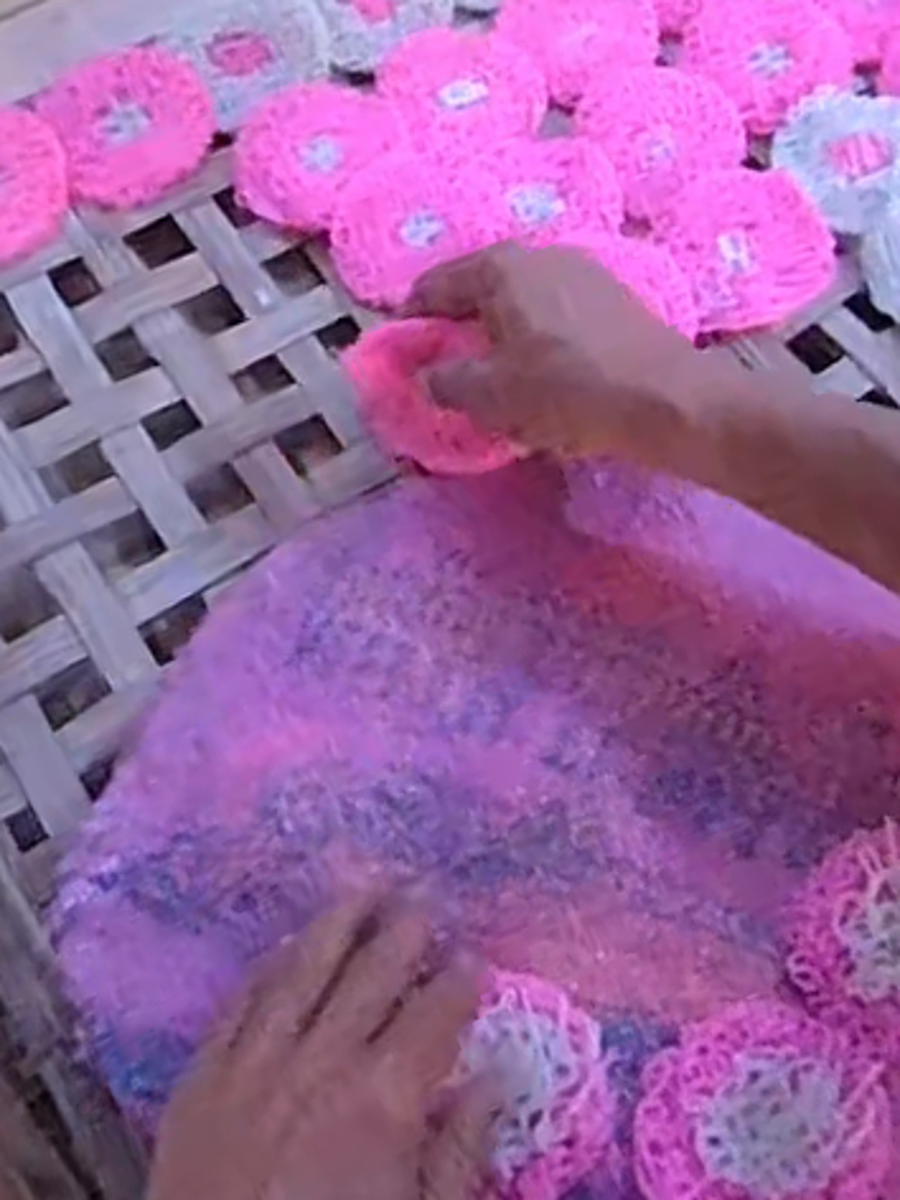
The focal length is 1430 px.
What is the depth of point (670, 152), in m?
0.65
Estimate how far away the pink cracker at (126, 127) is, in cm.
64.7
